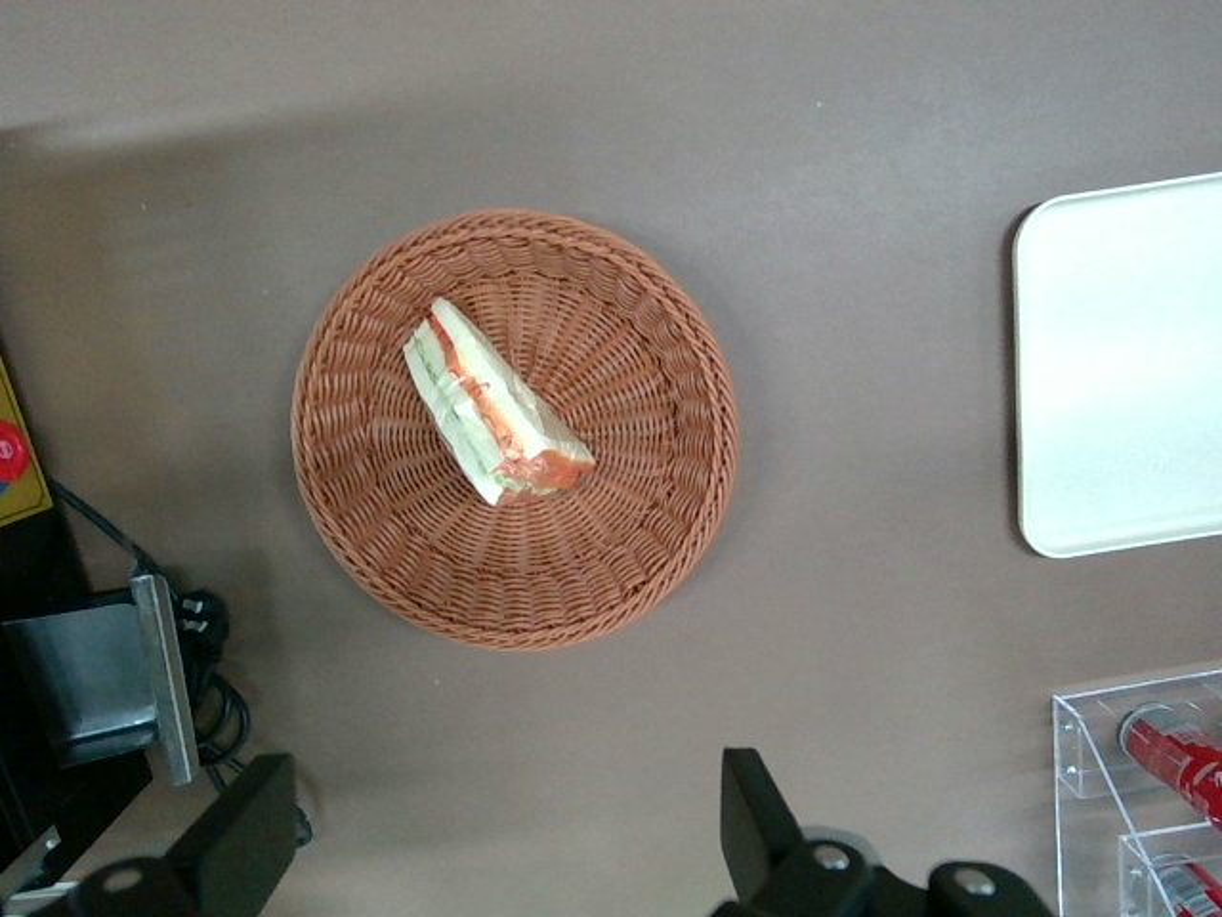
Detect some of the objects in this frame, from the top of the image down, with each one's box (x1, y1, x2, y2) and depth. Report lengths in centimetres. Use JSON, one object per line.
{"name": "white tray", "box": [1014, 174, 1222, 558], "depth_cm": 53.0}
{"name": "brown wicker basket", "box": [292, 210, 737, 650], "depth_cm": 51.2}
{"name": "wrapped sandwich", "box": [403, 298, 596, 506], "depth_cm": 42.7}
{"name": "red emergency stop button", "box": [0, 420, 31, 483], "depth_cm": 49.8}
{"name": "clear acrylic rack", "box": [1052, 667, 1222, 917], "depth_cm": 63.1}
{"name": "red soda can", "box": [1119, 703, 1222, 827], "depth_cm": 56.9}

